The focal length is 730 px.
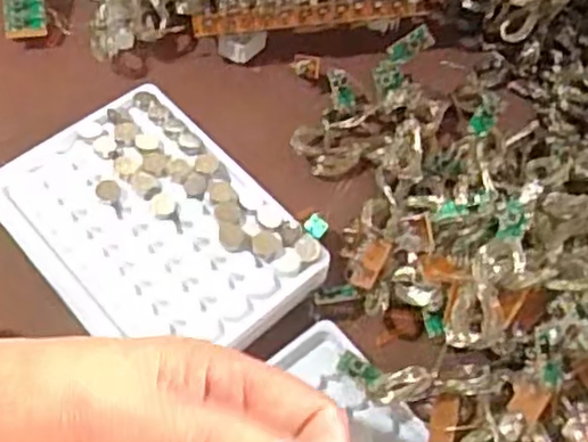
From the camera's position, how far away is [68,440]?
0.20m

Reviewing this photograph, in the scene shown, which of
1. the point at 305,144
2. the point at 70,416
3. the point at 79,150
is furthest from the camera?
the point at 305,144

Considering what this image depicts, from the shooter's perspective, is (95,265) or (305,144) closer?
(95,265)

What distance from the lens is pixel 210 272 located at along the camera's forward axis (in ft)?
1.03

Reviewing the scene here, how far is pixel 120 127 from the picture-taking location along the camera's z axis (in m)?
0.34

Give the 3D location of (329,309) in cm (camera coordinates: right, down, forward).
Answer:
(1.6, 3.9, 32.8)

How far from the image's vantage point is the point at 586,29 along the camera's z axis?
1.300 ft

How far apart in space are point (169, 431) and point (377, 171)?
204mm

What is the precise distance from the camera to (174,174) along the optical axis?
333 millimetres

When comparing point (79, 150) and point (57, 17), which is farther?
point (57, 17)

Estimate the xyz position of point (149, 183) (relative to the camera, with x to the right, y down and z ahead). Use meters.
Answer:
(-0.066, -0.017, 0.329)

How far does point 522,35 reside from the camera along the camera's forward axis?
1.291 feet

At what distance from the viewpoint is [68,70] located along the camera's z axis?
0.39 metres

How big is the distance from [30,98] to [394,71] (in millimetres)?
194

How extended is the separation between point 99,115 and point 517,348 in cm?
21.4

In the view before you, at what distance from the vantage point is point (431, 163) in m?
0.36

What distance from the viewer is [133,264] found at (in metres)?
0.31

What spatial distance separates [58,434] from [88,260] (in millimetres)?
125

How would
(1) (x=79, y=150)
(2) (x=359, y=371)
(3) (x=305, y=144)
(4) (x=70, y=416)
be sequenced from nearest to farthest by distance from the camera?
1. (4) (x=70, y=416)
2. (2) (x=359, y=371)
3. (1) (x=79, y=150)
4. (3) (x=305, y=144)

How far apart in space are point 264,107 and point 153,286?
13.1 cm

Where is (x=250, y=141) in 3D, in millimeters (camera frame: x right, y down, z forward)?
(-23, -42, 381)

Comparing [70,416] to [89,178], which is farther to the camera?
[89,178]
